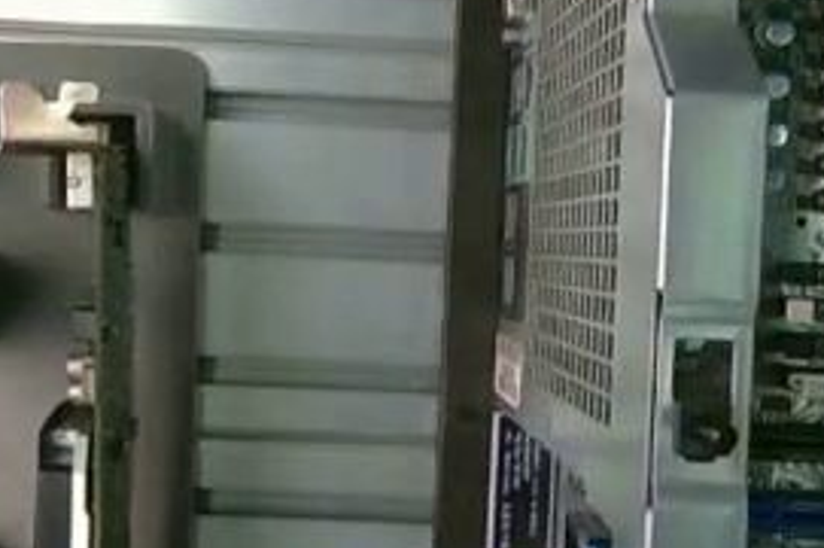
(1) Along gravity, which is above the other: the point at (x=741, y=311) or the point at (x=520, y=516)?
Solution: point at (x=741, y=311)
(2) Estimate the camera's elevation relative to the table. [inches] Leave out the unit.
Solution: 14.2
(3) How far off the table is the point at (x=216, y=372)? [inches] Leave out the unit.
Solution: 0.0
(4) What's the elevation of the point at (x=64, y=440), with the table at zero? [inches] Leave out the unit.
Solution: 3.0
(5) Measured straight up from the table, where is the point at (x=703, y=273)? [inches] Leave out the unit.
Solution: 6.6
